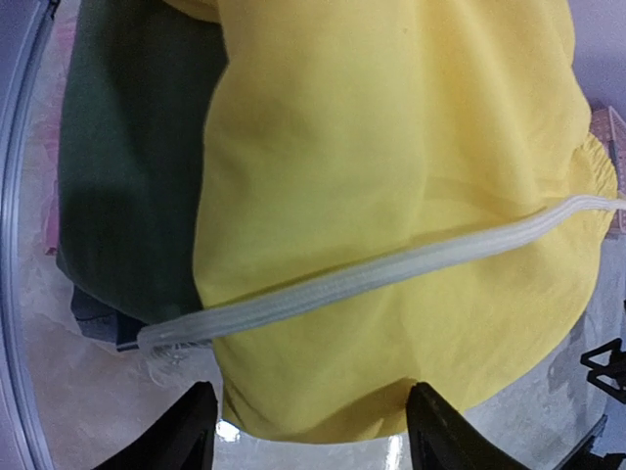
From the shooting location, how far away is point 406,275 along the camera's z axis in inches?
2.65

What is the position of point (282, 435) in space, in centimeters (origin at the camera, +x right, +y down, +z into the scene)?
(-0.8, 6.0, 8.5)

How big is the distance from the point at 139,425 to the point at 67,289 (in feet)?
0.362

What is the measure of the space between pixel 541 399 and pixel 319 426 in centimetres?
52.1

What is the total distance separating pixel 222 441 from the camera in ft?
0.706

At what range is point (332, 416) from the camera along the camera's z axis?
87 mm

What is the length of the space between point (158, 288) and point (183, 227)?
0.023 m

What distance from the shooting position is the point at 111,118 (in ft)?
0.316

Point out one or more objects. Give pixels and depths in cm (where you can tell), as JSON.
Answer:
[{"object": "yellow shorts", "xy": [391, 176]}, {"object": "white drawstring", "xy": [391, 269], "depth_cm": 6.6}, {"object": "olive garment", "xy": [127, 176], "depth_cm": 10.0}]

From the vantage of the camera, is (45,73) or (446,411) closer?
(446,411)

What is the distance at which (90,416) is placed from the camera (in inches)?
7.00

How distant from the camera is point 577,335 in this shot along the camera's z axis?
44.2 cm

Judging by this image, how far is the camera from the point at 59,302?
6.91 inches

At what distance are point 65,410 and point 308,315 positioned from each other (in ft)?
0.760

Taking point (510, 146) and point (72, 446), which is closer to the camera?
point (510, 146)

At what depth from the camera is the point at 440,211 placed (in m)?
0.072

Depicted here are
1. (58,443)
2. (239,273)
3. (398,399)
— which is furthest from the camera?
(58,443)

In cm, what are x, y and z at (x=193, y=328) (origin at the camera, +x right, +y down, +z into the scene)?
(-2.5, 2.1, 6.5)
